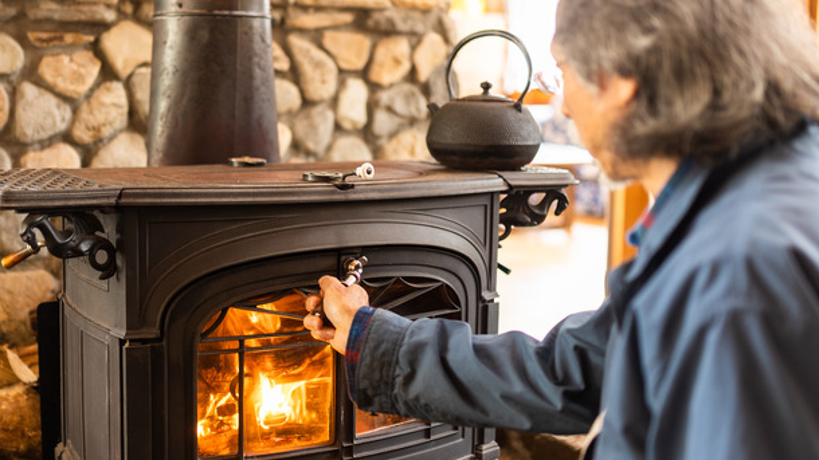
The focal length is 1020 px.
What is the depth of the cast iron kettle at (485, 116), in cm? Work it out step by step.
Endpoints: (483, 30), (483, 170)
True span ≈ 31.7 cm
Span in pixels = 170 − 30 = 140 px
Distance from the camera = focal length × true span ÷ span in pixels = 1020 × 31.7 ÷ 140 = 231.0 cm
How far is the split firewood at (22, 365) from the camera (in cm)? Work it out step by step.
Endpoints: (34, 344), (34, 386)
True span ≈ 10.6 cm
Span in pixels = 386 − 344 = 42 px
Distance from the camera = focal length × true span ÷ span in pixels = 1020 × 10.6 ÷ 42 = 257.4 cm
